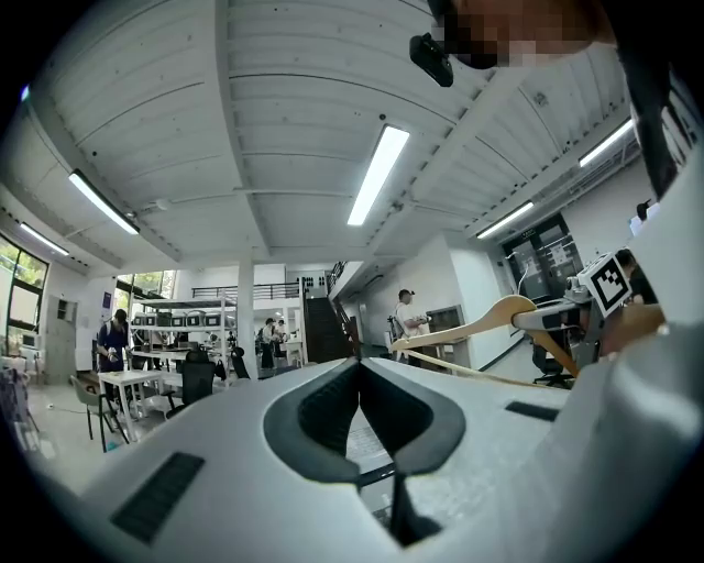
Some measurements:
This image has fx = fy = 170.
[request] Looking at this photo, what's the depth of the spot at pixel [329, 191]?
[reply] 5.4 ft
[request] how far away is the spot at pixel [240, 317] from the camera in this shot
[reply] 7.8 ft
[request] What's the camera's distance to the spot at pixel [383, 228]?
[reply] 8.9 ft
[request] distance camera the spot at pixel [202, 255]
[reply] 8.0 ft
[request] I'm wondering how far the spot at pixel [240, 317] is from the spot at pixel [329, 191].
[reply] 7.7 ft
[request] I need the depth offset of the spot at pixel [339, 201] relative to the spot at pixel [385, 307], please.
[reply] -9.3 ft
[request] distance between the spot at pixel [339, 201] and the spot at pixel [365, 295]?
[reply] 13.4 ft
